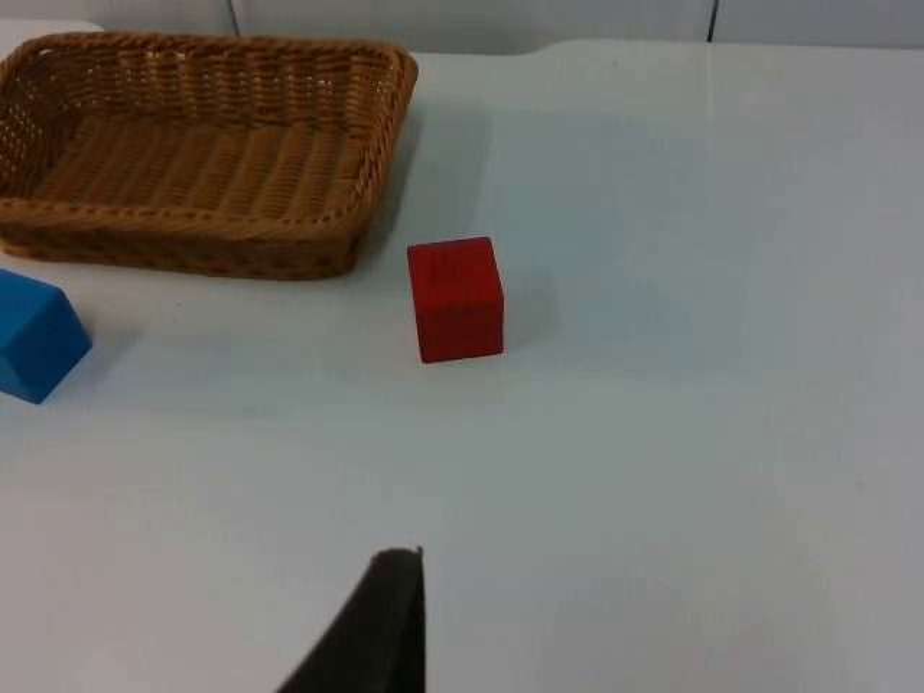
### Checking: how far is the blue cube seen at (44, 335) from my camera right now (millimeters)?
Looks like 488 millimeters.

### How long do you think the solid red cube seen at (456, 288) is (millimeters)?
67 millimeters or so.

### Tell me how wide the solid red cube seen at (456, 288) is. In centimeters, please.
Probably around 5 centimeters.

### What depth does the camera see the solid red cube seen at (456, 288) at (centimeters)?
Roughly 48 centimeters.

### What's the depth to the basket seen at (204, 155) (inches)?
I'd estimate 25 inches.

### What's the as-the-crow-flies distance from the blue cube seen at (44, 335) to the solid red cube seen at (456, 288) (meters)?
Roughly 0.23 meters.

